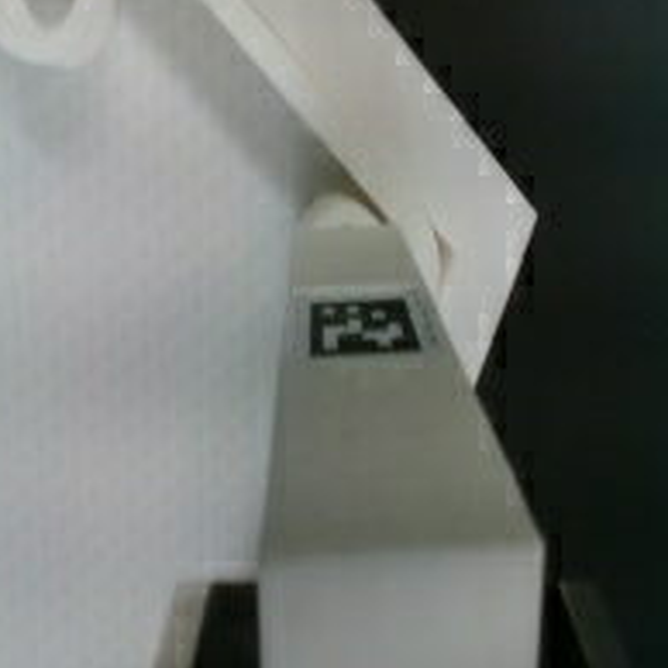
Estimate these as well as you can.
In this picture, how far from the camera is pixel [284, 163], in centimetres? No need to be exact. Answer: Approx. 19 cm.
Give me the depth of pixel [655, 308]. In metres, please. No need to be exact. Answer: Approx. 0.22 m.
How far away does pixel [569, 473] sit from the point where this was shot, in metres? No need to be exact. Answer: Approx. 0.22 m.
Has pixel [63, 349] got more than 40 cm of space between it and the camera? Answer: Nope.
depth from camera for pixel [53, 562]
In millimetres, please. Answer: Approx. 198 mm.
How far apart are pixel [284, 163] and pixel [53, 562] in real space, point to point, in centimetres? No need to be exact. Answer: Approx. 12 cm.
